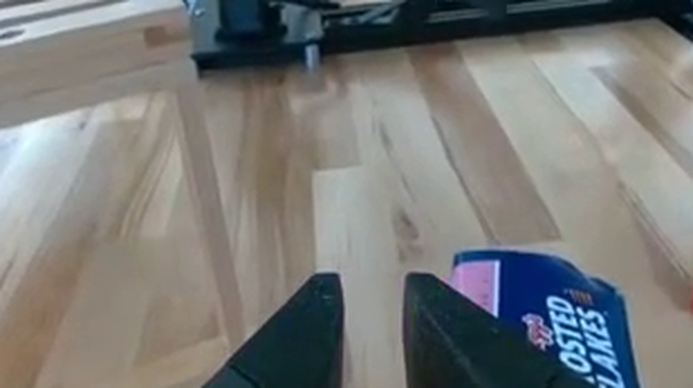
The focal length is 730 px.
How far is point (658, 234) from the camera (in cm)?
37.4
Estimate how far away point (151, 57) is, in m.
0.245
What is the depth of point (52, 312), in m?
0.374
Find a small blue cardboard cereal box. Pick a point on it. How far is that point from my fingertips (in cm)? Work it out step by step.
Where the fingertips would meet: pixel (382, 311), depth ≈ 11.0 cm
Small blue cardboard cereal box: pixel (550, 301), depth ≈ 15.8 cm
Forward = object depth − fingertip depth = 15.8 − 11.0 = 4.8 cm
Right of the fingertips ≈ 4.1 cm
Down from the fingertips ≈ 0.6 cm
Distance = √(forward² + right² + down²) = √(4.8² + 4.1² + 0.6²) = 6.3 cm
